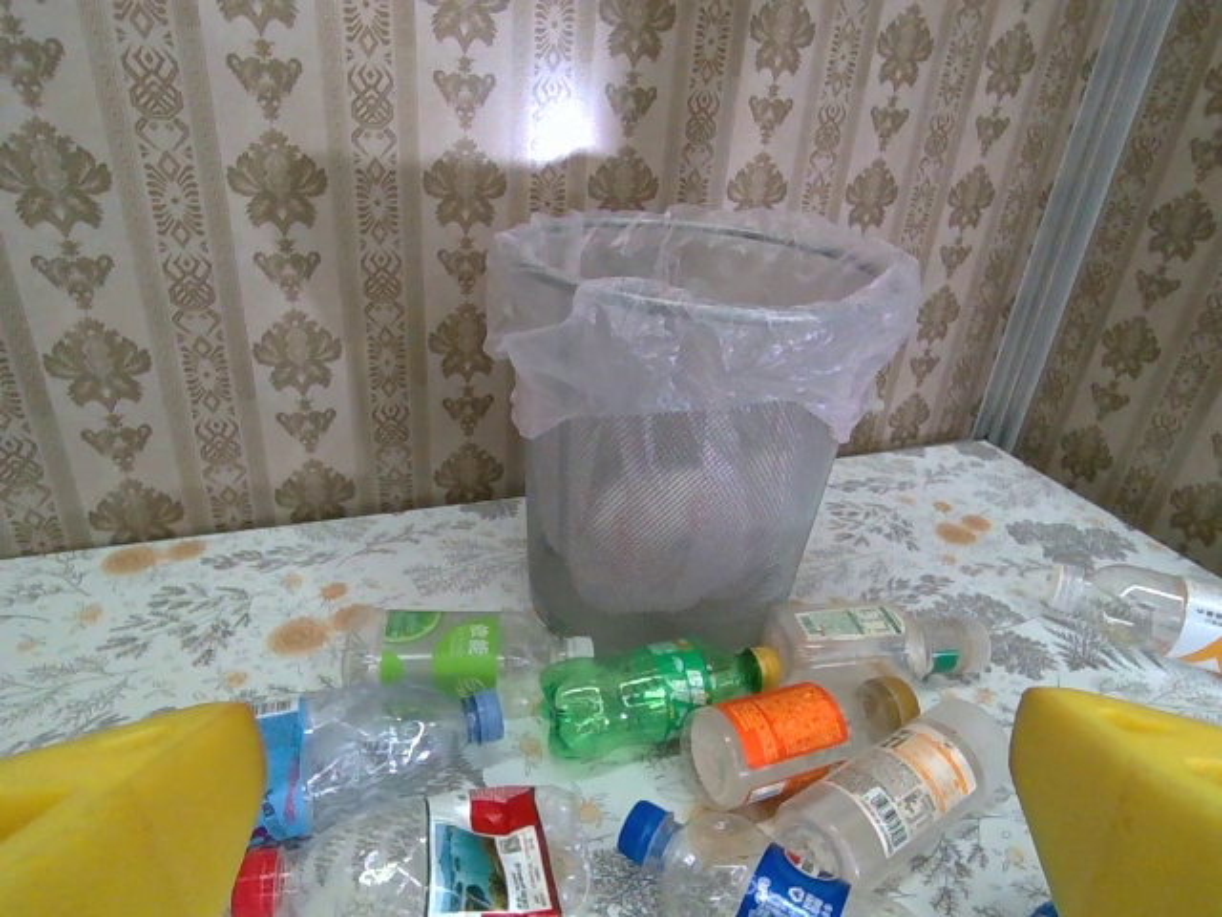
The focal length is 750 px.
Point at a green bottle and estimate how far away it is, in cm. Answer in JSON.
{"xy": [631, 702], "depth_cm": 45.4}
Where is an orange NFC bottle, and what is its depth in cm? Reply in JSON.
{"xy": [753, 749], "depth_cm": 41.5}
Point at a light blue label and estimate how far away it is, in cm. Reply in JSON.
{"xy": [783, 889], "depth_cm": 34.2}
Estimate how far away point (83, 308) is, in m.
0.54
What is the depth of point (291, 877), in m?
0.37
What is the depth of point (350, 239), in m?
0.59
